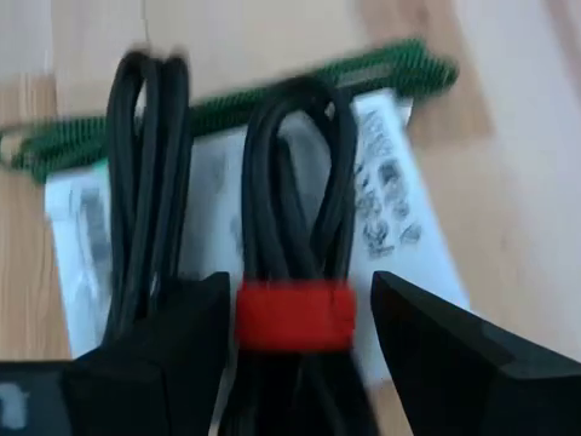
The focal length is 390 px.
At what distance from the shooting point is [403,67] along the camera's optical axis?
145 millimetres

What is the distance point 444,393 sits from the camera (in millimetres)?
72

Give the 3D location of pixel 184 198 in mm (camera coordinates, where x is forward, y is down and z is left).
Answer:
(105, -5, 29)

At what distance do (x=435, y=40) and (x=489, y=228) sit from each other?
0.082 m

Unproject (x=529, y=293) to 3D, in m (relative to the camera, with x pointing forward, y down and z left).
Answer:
(0.146, 0.027, -0.086)

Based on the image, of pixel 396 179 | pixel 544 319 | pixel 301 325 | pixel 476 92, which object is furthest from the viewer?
pixel 476 92

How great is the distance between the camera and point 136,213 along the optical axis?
10.0 centimetres

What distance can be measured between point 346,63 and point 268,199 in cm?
7.1

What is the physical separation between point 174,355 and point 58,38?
0.592 ft

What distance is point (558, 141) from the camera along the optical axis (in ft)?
0.518

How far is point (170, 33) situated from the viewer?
0.175 m

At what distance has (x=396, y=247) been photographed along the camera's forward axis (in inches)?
4.61

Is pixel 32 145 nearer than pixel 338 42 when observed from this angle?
Yes

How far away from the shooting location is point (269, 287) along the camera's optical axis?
9.5cm

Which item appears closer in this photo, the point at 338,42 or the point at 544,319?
the point at 544,319

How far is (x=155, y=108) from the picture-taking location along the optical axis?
10.4 centimetres

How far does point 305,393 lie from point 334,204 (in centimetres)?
4.8
